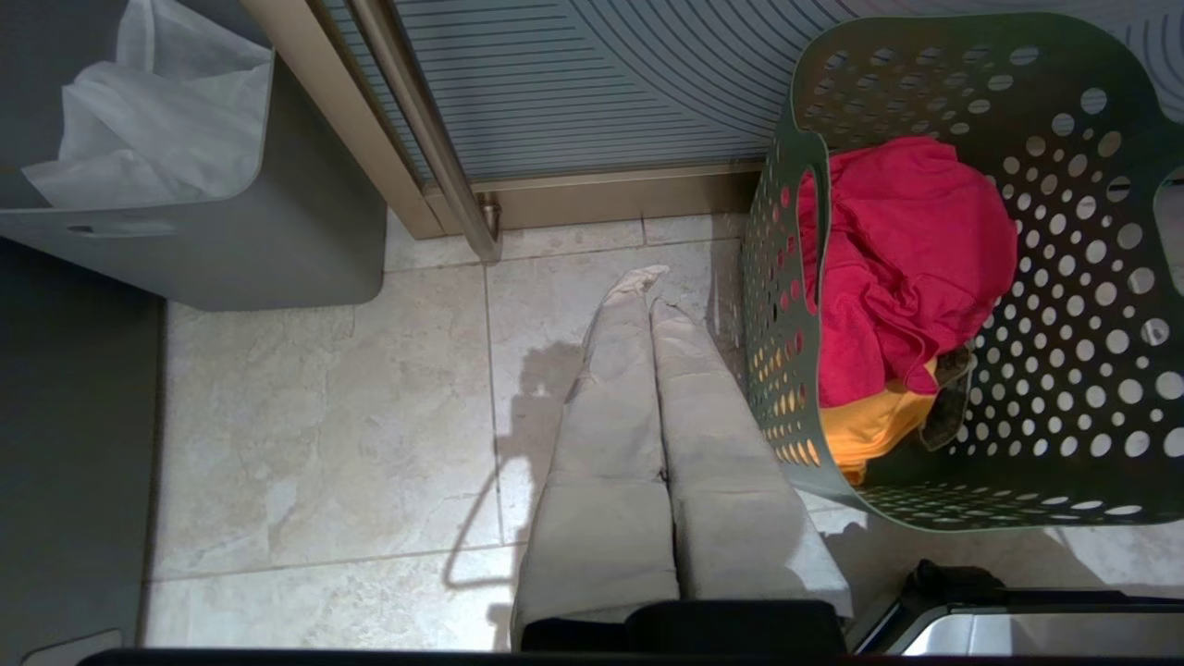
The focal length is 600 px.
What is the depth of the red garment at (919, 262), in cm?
57.6
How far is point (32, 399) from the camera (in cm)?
53.4
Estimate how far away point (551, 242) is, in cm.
76.5
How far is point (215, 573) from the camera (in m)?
0.666
